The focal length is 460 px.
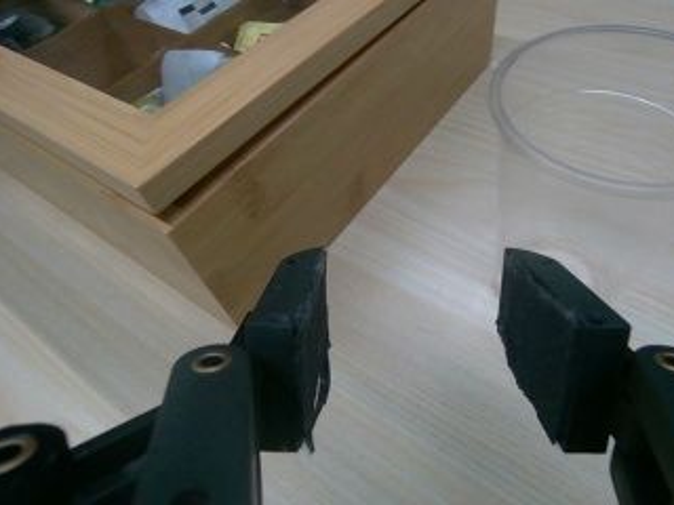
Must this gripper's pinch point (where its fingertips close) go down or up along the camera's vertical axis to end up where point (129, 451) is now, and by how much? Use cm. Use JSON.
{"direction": "down", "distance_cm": 2.1}

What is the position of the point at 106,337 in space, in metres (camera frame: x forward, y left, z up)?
(0.213, 0.102, -0.038)

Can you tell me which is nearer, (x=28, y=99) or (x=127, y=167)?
(x=127, y=167)

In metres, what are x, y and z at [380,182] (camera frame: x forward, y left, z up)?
(0.235, -0.023, 0.036)

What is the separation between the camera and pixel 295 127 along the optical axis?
0.546 feet

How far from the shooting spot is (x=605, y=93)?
139 mm

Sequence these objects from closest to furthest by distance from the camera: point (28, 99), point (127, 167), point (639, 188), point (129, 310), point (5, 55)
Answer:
point (639, 188) < point (127, 167) < point (28, 99) < point (5, 55) < point (129, 310)

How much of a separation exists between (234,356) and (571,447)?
0.180ft

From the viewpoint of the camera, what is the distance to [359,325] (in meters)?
0.195

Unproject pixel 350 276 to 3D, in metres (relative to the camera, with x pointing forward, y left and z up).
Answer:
(0.210, -0.007, -0.011)

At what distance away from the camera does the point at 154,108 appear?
20.1 cm

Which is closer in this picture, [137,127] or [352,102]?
[137,127]

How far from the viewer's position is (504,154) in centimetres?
12.8

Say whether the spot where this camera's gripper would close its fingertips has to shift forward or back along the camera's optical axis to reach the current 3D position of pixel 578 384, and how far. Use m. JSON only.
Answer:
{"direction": "back", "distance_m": 0.045}

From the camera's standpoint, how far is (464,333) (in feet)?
0.603

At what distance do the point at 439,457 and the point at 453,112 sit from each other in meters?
0.192

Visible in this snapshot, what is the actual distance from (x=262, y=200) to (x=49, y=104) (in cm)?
7.5

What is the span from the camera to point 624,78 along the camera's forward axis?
5.36 inches

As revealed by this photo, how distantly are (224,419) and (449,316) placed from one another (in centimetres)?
14.6

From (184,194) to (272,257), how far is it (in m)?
0.050

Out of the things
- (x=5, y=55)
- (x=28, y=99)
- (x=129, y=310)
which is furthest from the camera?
(x=129, y=310)

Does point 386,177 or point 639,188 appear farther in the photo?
point 386,177

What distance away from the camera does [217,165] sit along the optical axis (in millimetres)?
153

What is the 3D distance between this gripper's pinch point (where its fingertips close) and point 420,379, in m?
0.079

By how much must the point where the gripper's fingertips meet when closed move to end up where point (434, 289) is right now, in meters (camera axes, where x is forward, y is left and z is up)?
(0.087, -0.025, -0.010)

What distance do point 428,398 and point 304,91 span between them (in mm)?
122

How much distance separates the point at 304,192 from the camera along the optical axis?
0.613 feet
